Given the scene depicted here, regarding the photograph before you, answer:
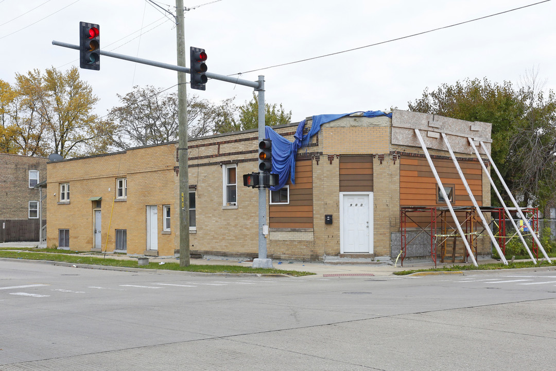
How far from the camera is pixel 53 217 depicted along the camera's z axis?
3469 centimetres

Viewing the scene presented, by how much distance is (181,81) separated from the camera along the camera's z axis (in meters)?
20.1

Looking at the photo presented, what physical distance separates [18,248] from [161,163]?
45.7 feet

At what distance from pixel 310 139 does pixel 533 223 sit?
12876 millimetres

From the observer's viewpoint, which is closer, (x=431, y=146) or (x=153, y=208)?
(x=431, y=146)

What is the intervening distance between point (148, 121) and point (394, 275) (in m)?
37.0

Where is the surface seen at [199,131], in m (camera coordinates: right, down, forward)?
(-7.05, -4.83, 51.12)

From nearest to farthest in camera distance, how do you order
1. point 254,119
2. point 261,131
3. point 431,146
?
point 261,131, point 431,146, point 254,119

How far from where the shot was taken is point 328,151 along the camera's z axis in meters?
21.9

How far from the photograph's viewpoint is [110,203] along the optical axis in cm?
3092

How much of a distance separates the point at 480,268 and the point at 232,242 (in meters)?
10.3

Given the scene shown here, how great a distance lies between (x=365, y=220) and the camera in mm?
21781

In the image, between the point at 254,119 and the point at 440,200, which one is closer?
the point at 440,200

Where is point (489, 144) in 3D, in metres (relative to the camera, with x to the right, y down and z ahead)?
(9.61, -1.88, 25.83)

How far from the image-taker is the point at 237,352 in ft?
23.0

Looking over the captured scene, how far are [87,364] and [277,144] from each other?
17.5m

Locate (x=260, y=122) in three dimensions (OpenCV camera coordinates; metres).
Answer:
(-0.60, -2.11, 19.08)

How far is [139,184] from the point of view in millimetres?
29109

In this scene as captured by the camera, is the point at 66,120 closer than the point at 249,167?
No

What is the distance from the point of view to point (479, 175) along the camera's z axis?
25.2 metres

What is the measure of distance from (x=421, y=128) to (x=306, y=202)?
5513 mm

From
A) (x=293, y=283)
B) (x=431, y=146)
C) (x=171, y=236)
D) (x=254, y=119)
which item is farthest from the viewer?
(x=254, y=119)

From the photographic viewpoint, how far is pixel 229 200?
25.4 m
